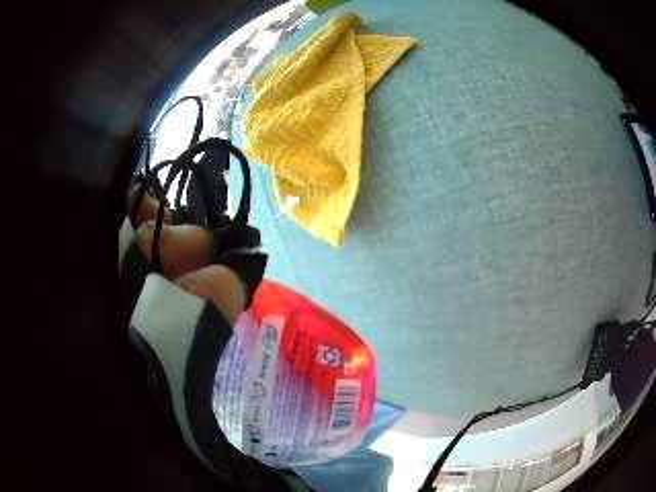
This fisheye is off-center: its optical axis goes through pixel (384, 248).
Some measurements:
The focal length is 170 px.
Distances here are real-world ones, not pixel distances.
| direct distance the point at (x=423, y=234)–the point at (x=374, y=134) | 9 centimeters |
| more remote of the point at (x=296, y=222) and the point at (x=374, y=134) | the point at (x=296, y=222) |
| the point at (x=427, y=185) range from camera | 11 centimeters |
| camera-to-point at (x=423, y=234) distance | 12 centimeters |
